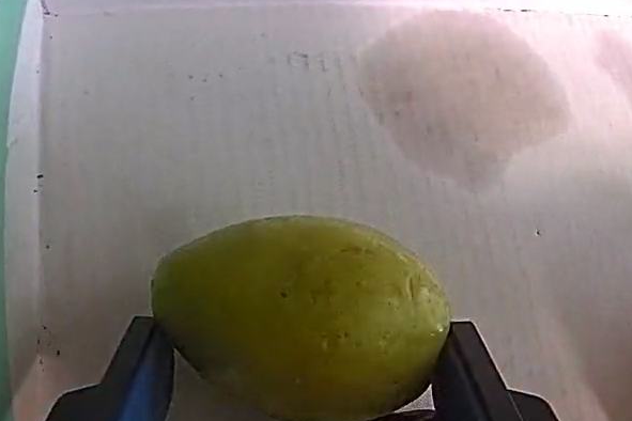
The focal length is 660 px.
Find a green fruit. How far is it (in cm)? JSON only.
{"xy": [316, 322], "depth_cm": 10.1}
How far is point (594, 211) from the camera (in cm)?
16.5
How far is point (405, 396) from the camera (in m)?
0.107
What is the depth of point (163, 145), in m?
0.148
